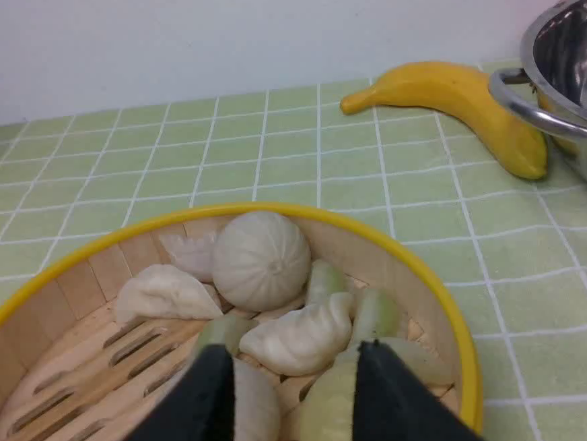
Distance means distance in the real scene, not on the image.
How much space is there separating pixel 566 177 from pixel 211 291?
0.242 metres

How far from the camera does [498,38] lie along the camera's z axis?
1.809ft

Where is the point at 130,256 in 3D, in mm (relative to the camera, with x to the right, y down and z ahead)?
(-96, 21, 356)

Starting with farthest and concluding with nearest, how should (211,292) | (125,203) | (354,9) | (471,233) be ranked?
(354,9) > (125,203) > (471,233) > (211,292)

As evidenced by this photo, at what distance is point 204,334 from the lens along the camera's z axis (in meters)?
0.320

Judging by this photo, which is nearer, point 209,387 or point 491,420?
point 209,387

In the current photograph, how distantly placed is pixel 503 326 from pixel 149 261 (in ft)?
0.665

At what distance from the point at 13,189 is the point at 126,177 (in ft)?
0.318

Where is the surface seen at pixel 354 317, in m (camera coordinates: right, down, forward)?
(0.031, 0.049, 0.309)

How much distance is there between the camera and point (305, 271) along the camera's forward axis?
337 mm

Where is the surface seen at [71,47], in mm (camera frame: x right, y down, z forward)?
(-202, -157, 556)

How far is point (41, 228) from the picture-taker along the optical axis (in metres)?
0.447

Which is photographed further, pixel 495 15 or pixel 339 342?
pixel 495 15

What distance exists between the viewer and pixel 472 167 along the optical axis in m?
0.428

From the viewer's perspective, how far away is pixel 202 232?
363 millimetres

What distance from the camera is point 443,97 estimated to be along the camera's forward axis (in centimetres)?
47.4

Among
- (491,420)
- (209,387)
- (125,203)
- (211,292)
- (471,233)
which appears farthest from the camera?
(125,203)

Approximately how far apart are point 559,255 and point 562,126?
0.073m

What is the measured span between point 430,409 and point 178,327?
267 mm

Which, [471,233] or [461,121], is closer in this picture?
[471,233]

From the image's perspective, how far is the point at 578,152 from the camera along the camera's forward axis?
34.9 centimetres

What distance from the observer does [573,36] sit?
1.478 feet
